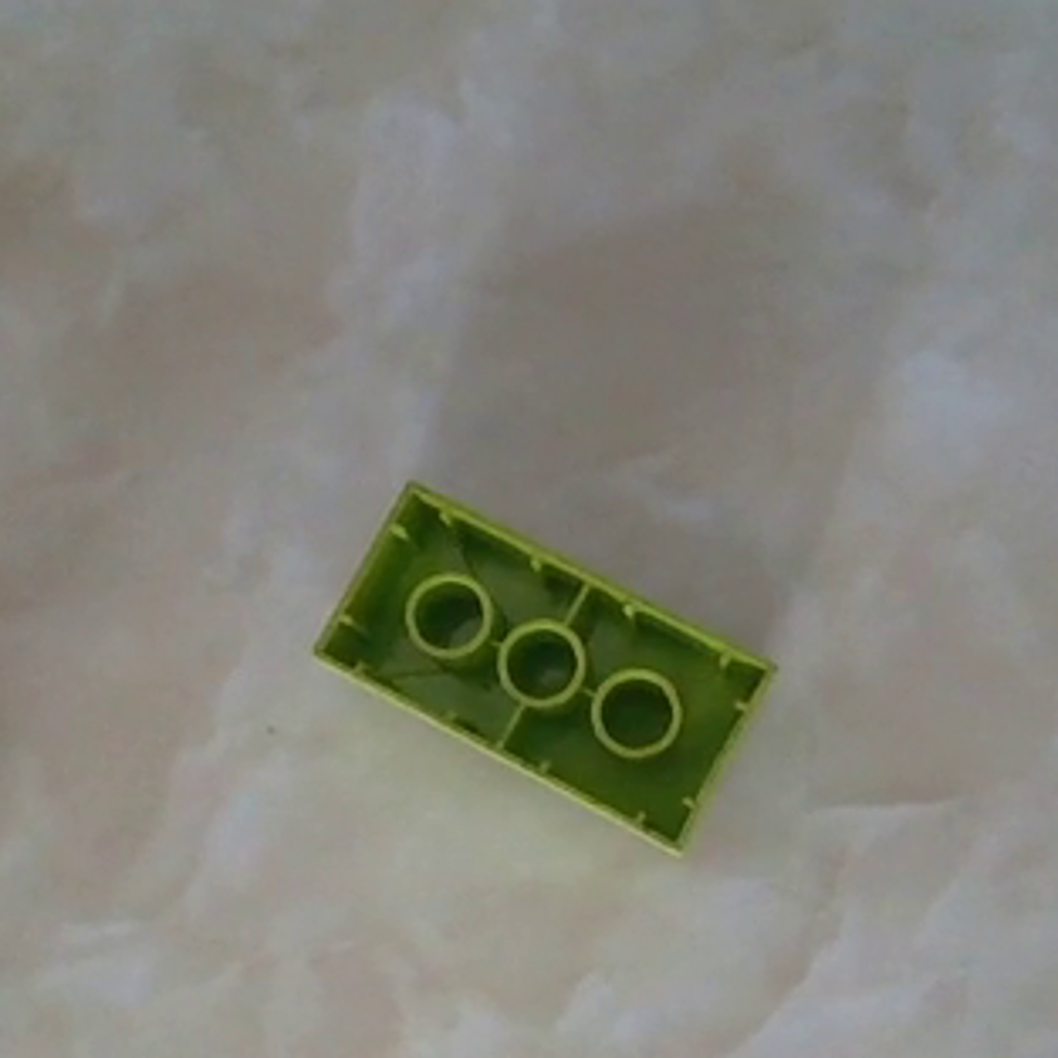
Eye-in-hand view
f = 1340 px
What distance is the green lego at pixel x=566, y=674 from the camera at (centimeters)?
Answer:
20.5 cm
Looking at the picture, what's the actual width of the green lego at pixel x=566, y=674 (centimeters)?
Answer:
3.1 cm
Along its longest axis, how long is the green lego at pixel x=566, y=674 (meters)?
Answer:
0.062 m
